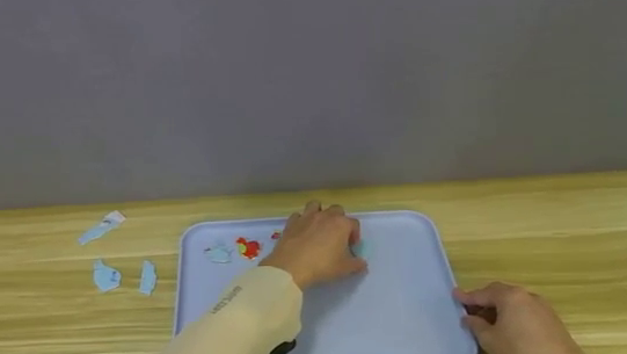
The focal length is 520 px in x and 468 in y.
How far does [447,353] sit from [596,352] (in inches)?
5.00

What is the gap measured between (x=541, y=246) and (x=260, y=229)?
31.5cm

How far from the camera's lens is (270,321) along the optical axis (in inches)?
17.14

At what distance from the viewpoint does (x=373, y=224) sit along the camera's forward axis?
25.58 inches

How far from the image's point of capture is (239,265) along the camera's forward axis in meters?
0.606

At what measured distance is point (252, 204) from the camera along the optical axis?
69.0 centimetres

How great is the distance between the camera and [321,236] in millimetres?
516

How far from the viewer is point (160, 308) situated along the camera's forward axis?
563 mm

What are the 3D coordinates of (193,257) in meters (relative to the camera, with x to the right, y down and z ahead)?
(-0.142, 0.106, 0.605)

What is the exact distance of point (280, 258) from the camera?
0.496 meters

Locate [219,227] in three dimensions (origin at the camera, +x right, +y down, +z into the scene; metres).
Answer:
(-0.117, 0.070, 0.645)

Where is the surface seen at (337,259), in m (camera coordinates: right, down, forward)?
(0.023, 0.090, 0.515)

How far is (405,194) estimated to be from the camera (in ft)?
2.280

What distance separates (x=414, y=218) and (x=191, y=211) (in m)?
0.281

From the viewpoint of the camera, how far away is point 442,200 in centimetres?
68.3

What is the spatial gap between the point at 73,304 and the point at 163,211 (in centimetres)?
17.9

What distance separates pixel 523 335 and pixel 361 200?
0.276 metres
